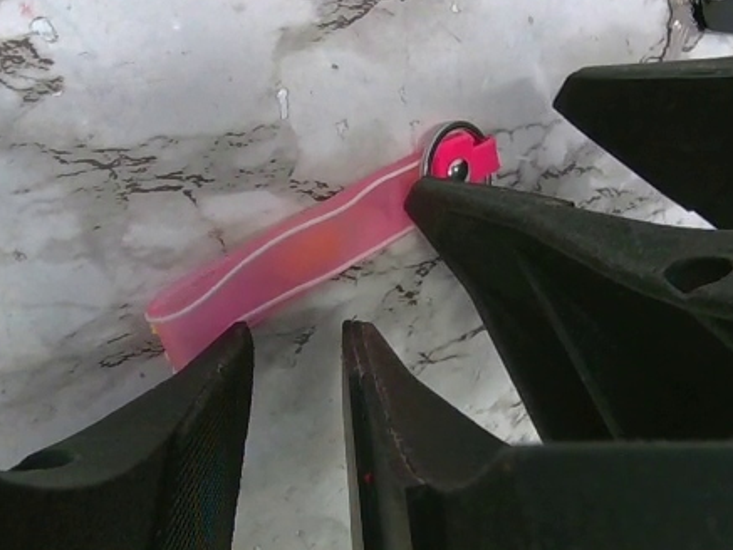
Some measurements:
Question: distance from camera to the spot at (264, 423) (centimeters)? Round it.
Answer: 16 cm or so.

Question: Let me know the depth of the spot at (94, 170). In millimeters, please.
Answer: I'd estimate 126 mm.

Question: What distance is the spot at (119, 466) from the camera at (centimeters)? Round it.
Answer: I'd say 7 cm.

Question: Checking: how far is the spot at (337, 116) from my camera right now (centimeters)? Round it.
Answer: Depth: 16 cm.

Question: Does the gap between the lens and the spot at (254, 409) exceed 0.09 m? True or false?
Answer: true

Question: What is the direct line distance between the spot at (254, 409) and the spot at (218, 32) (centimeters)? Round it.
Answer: 9 cm

